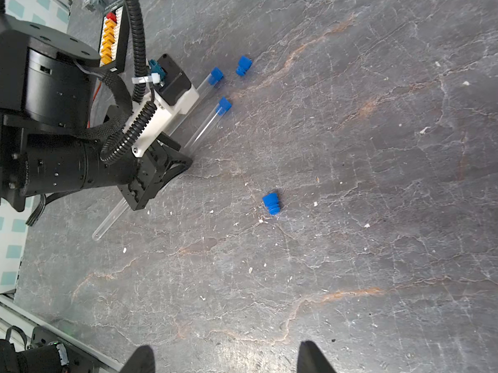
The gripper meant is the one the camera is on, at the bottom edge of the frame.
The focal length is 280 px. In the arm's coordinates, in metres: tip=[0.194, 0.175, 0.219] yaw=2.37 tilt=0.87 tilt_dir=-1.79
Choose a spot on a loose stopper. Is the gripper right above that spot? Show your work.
Loose stopper: at (269, 203)
Going straight down, the gripper lands at: (340, 313)
Offset right in the picture ~ -0.063 m
Offset up in the picture ~ 0.109 m
Picture right, in the arm's axes = (cos(yaw), sin(yaw)) = (cos(2.37), sin(2.37)) = (-0.717, 0.697)
Picture up, in the arm's axes = (-sin(yaw), cos(yaw)) = (-0.697, -0.717)
Move = offset right * picture right + offset up * picture up = -0.063 * (-0.717, 0.697) + 0.109 * (-0.697, -0.717) = (-0.031, -0.122) m
Target = tip + move = (0.194, 0.175) + (-0.031, -0.122) = (0.163, 0.053) m
Length of the move = sqrt((-0.031)**2 + (-0.122)**2) = 0.126 m
Lined up (within 0.02 m)? 0.126 >= 0.02, so no
